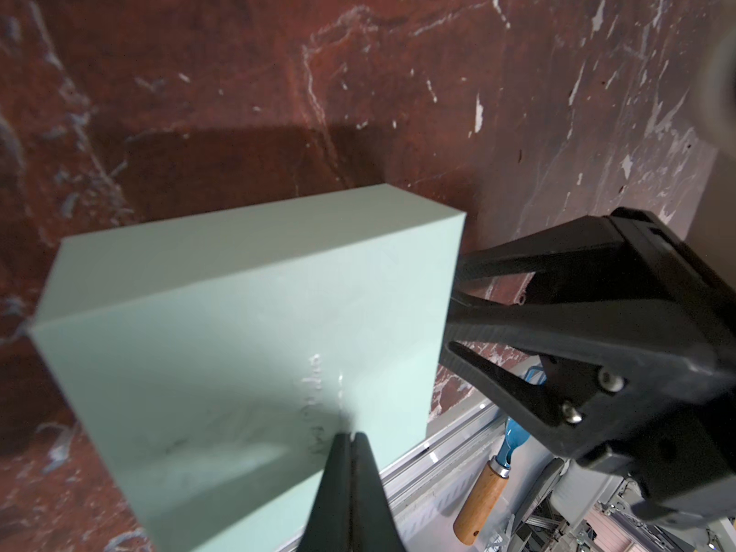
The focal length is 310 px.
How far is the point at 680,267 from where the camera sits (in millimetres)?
116

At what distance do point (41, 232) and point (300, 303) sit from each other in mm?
57

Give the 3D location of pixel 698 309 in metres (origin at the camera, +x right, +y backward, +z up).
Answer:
(0.100, -0.100, -0.010)

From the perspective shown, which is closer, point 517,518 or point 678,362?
point 678,362

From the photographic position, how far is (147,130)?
66 millimetres

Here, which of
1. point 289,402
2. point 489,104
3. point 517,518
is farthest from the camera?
point 517,518

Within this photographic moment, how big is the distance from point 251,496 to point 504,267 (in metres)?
0.115

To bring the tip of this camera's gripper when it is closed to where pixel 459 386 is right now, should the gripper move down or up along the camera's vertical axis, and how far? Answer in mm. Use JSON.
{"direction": "down", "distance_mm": 22}

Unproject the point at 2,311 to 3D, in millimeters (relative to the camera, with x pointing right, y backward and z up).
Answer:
(-80, -63, -7)

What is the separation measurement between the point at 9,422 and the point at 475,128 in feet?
0.559

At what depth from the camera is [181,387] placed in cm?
5.7

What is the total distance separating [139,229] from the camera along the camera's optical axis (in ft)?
0.230

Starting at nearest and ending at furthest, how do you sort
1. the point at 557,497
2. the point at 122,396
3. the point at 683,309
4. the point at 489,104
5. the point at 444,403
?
1. the point at 122,396
2. the point at 683,309
3. the point at 489,104
4. the point at 444,403
5. the point at 557,497

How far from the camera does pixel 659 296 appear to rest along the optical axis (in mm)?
107

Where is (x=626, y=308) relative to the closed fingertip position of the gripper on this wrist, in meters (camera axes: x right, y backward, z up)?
(0.085, -0.005, 0.041)

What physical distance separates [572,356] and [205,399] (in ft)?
0.343

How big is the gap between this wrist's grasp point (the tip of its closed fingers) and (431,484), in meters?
0.207

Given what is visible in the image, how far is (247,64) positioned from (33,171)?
0.050 meters

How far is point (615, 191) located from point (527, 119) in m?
0.153

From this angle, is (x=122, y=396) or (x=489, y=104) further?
(x=489, y=104)

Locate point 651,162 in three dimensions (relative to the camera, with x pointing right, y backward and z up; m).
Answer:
(0.234, -0.270, 0.088)

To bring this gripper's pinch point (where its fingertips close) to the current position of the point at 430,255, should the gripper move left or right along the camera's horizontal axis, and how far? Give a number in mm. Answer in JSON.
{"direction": "right", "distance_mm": 22}

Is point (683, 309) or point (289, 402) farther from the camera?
point (683, 309)

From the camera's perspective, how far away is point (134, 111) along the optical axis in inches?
2.51

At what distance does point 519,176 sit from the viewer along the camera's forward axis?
16.2 centimetres

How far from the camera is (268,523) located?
0.089 metres

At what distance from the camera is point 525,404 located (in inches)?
4.87
